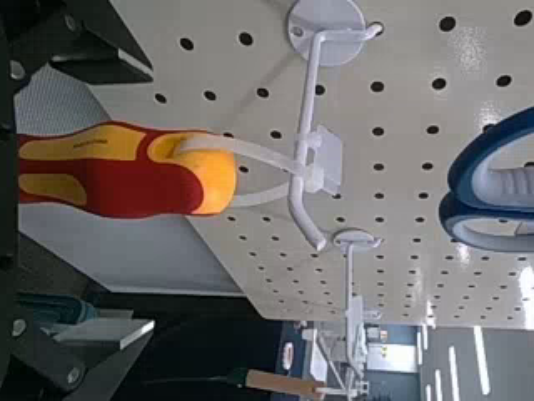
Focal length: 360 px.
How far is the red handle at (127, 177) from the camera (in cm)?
11.1
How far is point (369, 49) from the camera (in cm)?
15.9
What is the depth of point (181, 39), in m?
0.165
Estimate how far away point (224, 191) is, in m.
0.112
